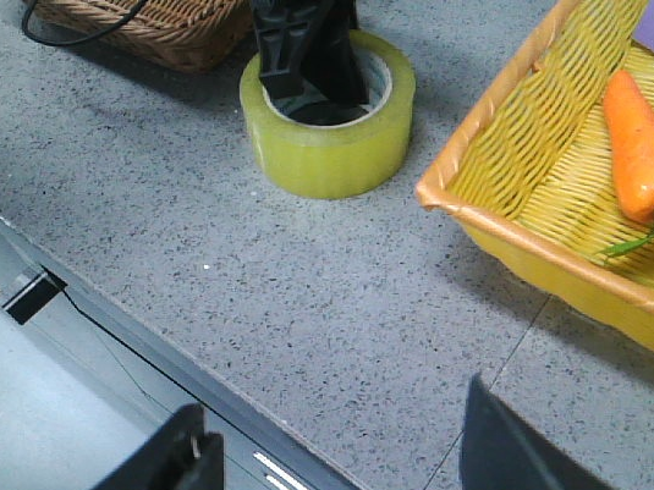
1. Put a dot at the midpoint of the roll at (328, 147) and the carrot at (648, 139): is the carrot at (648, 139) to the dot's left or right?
right
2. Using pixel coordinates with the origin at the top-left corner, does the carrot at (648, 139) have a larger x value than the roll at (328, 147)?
yes
